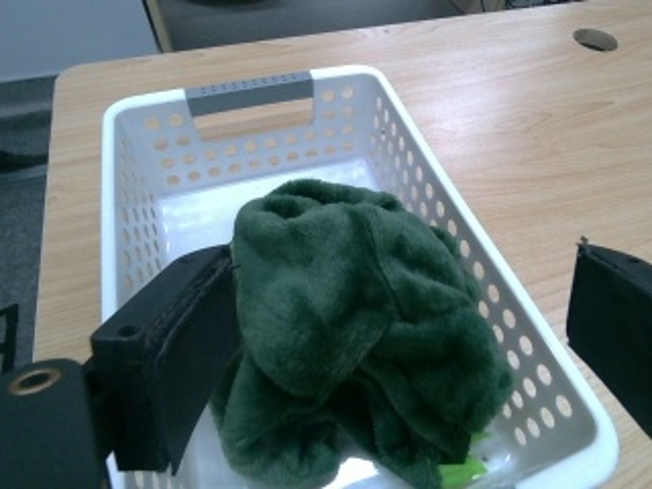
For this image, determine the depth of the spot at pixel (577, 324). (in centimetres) 9.1
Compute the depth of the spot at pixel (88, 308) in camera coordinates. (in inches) 10.7
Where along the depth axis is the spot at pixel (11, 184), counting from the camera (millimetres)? 1165
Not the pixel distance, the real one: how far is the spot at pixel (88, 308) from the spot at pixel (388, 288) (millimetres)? 192
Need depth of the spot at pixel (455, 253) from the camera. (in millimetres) 224
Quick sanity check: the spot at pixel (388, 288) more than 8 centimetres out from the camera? Yes
